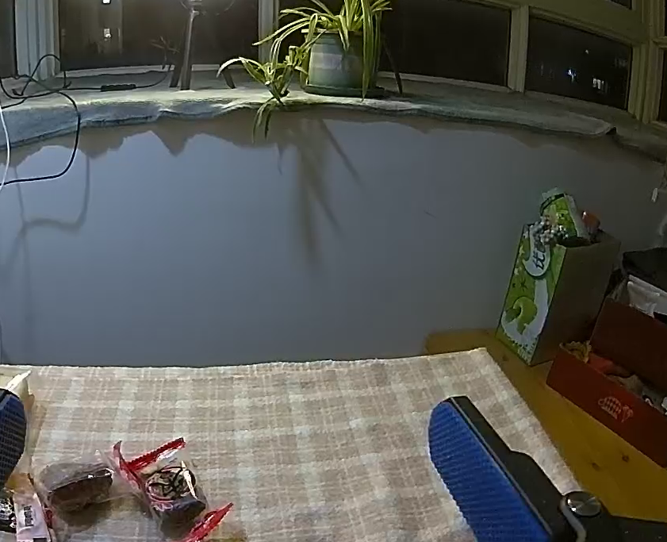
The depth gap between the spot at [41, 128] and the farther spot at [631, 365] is 0.107 metres.
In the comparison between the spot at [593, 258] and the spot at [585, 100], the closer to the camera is the spot at [593, 258].
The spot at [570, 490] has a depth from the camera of 0.318 metres.
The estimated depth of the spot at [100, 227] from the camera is 0.736 metres.
